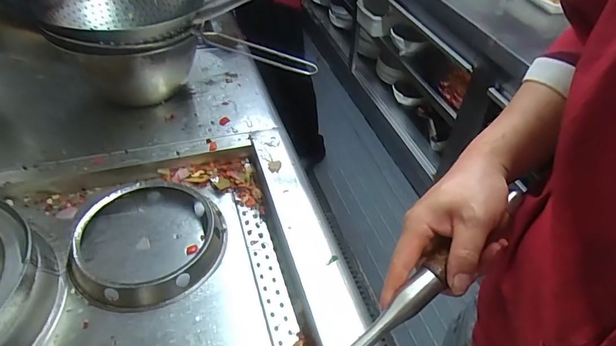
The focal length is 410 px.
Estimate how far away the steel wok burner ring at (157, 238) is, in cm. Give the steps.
Opposite edges: (69, 245), (225, 245)
True size ≈ 25.0 cm
Apparent size = 225 - 69 = 156 px
Distance = focal length * true size / apparent size = 410 * 25.0 / 156 = 65.7 cm
